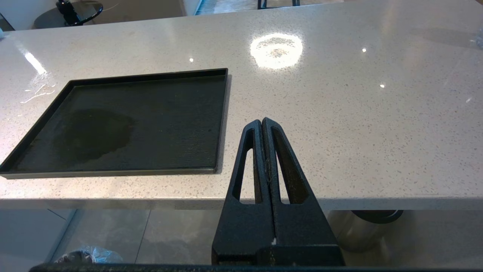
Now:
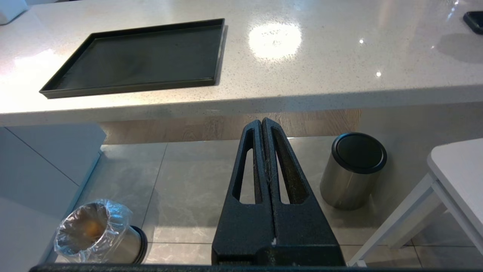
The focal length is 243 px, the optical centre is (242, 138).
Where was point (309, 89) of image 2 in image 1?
[338, 190]
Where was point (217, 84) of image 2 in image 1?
[219, 171]
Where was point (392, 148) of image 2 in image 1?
hidden
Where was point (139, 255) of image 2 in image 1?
out of view
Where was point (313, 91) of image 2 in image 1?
[342, 193]
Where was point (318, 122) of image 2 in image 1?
hidden
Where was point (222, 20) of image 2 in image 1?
[224, 70]
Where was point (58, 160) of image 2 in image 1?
hidden
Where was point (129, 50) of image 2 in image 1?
[114, 107]
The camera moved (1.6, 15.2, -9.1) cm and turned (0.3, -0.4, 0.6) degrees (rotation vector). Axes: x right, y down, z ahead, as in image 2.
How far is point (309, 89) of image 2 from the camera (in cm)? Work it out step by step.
Same point in image 1: (338, 190)
Lens distortion: small
Corrected for the turn = (338, 190) rotated by (-0.3, 0.4, -0.6) degrees = (341, 190)
Disparity in y = 190 - 89 = 101 px
Pixels from centre = 190 - 138 = 52 px
Depth = (focal length * move down - pixels from centre * move ahead) / disparity = (243 * 15.2 - 52 * (-9.1)) / 101 = (3693.6 - (-473.2)) / 101 = 4166.8 / 101 = 41.3 cm
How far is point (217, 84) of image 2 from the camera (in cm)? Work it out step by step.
Same point in image 1: (219, 171)
Lens distortion: small
Corrected for the turn = (219, 171) rotated by (-0.3, 0.4, -0.6) degrees = (221, 173)
Disparity in y = 173 - 84 = 89 px
Pixels from centre = 173 - 138 = 35 px
Depth = (focal length * move down - pixels from centre * move ahead) / disparity = (243 * 15.2 - 35 * (-9.1)) / 89 = (3693.6 - (-318.5)) / 89 = 4012.1 / 89 = 45.1 cm
